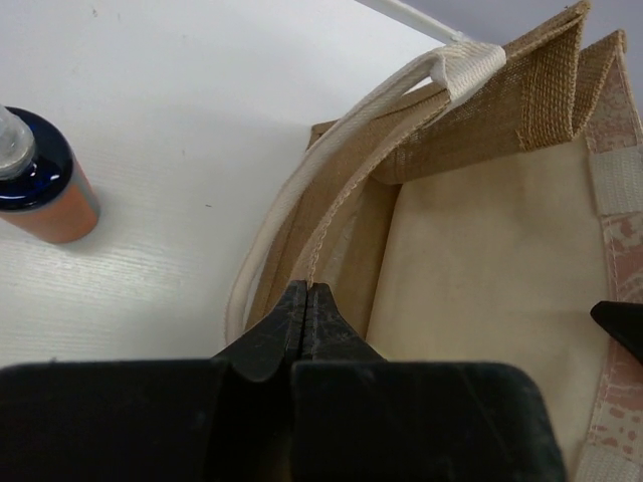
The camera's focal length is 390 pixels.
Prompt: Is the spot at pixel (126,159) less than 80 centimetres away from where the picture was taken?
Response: yes

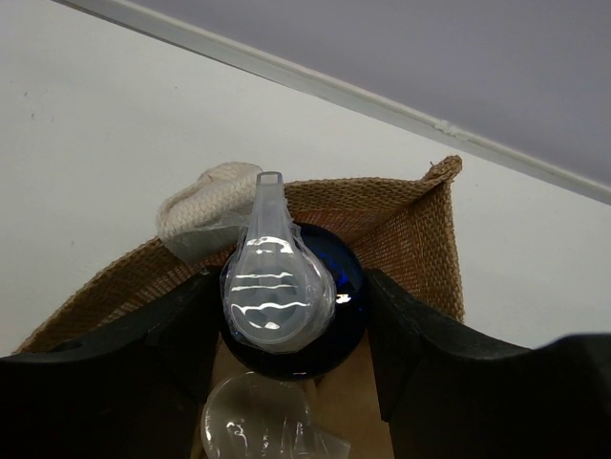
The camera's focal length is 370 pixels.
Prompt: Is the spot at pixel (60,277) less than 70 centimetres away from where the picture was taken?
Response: yes

